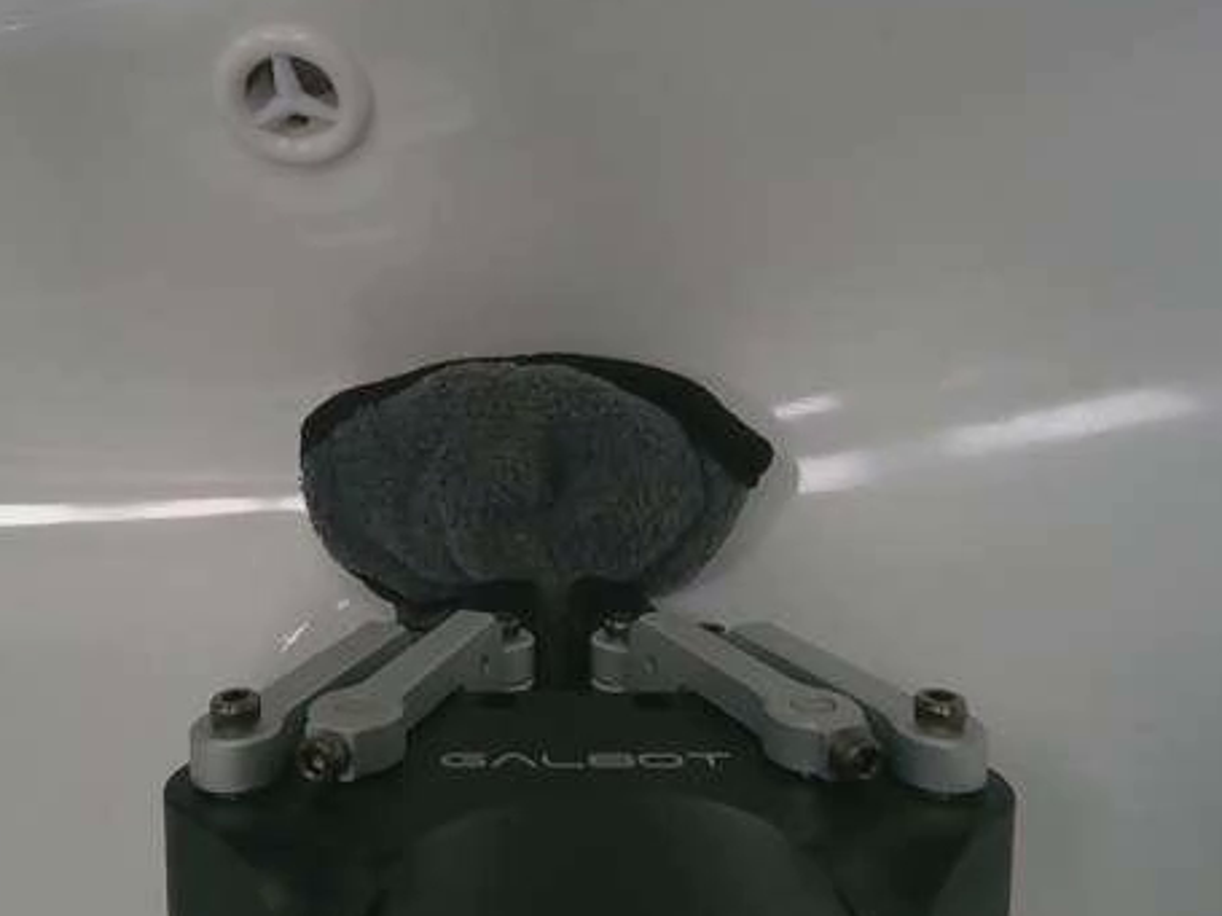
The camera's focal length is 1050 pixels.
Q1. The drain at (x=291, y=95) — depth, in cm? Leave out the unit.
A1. 18.3

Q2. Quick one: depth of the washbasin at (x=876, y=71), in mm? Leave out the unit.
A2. 176

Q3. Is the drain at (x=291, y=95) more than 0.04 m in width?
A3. No.

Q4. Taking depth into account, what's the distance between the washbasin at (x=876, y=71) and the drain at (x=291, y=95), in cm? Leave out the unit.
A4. 10.1

